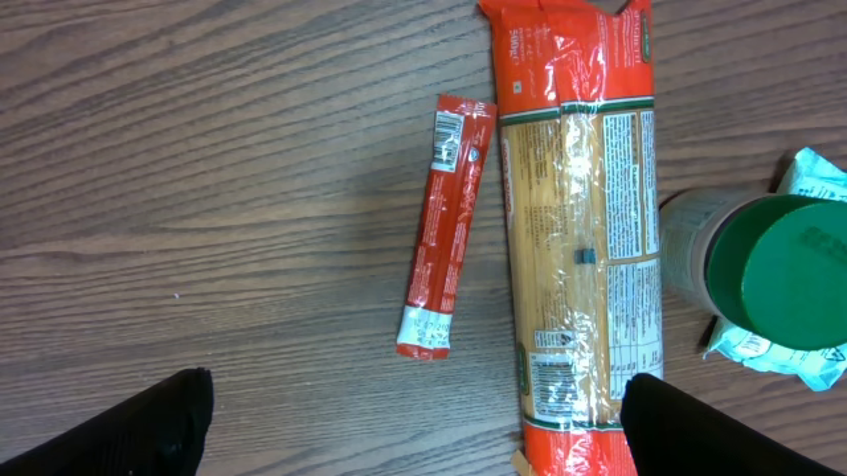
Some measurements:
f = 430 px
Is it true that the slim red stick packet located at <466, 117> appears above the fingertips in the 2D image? Yes
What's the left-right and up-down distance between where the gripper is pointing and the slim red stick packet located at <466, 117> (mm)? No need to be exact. Right by 25 millimeters and up by 32 millimeters
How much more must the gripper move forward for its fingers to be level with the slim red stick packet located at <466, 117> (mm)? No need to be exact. 175 millimeters
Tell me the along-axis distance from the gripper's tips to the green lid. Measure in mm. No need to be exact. 86 millimeters
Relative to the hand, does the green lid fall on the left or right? Right
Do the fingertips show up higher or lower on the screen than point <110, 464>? Higher
